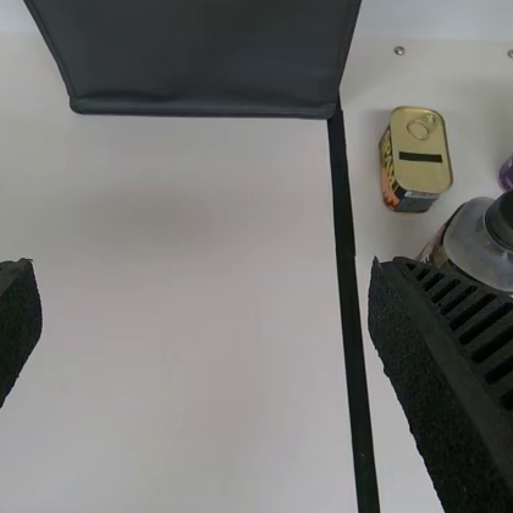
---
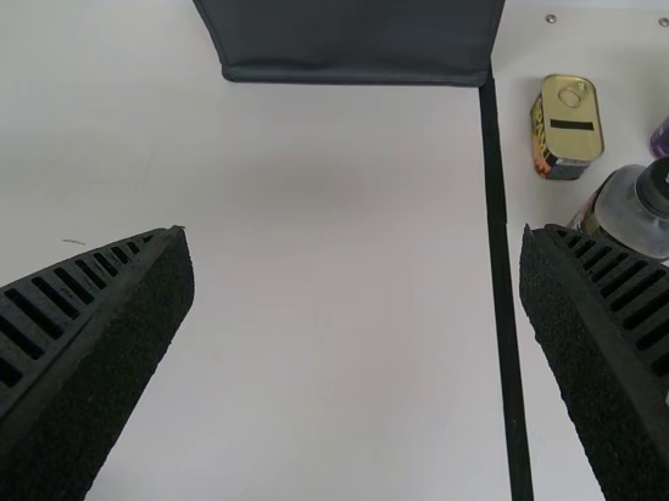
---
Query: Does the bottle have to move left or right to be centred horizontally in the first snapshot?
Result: left
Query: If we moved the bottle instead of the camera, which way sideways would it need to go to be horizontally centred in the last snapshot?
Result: left
